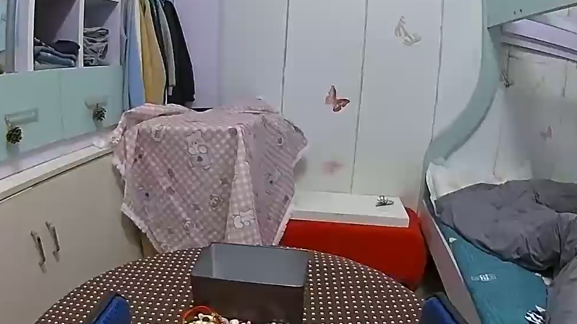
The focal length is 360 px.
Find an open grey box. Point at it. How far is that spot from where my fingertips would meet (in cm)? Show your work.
Where the fingertips would meet: pixel (275, 295), depth ≈ 12.9 cm
Open grey box: pixel (251, 288), depth ≈ 42.4 cm
Ahead = object depth - fingertip depth = 42.4 - 12.9 = 29.5 cm
Right of the fingertips ≈ -2.6 cm
Down from the fingertips ≈ 7.5 cm
Total distance = sqrt(ahead^2 + right^2 + down^2) = sqrt(29.5^2 + (-2.6)^2 + 7.5^2) = 30.5 cm
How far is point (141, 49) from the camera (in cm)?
131.9
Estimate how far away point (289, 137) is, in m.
1.624
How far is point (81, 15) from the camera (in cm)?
102.7
